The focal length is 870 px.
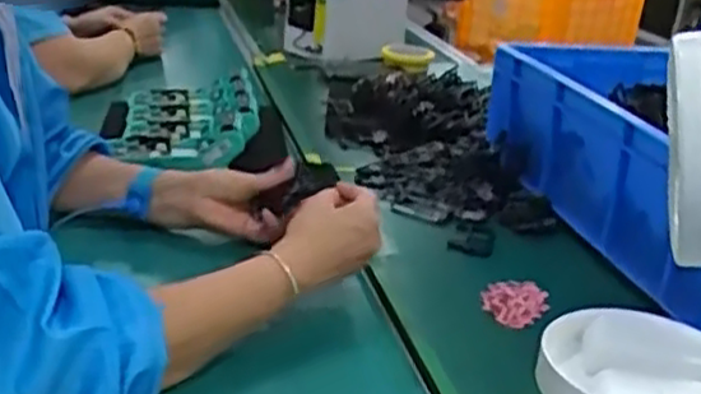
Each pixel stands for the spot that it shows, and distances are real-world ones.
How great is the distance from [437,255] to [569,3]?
5.077ft

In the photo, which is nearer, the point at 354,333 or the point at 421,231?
the point at 354,333

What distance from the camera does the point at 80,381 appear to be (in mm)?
563

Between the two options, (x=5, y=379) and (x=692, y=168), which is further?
(x=5, y=379)

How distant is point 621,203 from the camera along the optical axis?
0.800 metres

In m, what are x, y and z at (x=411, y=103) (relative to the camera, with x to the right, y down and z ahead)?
(0.078, -0.120, 1.130)

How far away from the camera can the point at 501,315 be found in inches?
29.10

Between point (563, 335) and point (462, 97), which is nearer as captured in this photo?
point (563, 335)

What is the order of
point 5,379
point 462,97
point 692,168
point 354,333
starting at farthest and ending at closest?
point 462,97 → point 354,333 → point 5,379 → point 692,168

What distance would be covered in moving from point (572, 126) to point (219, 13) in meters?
1.011

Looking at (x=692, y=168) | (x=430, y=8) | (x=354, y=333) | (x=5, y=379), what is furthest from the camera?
(x=430, y=8)

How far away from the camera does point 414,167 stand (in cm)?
100.7

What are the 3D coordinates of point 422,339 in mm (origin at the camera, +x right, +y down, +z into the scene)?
(61, 120, 727)

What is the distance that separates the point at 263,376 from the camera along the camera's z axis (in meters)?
0.678

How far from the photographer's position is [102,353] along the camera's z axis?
557mm

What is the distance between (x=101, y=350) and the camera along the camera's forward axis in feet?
1.822

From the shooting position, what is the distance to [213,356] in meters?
0.678

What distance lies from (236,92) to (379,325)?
426 millimetres

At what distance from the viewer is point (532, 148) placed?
37.39 inches

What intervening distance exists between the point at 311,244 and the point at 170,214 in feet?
0.599

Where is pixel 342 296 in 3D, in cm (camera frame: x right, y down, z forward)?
(-0.7, 8.6, 74.9)

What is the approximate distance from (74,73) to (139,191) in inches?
17.04

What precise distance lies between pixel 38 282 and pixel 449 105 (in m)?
0.699
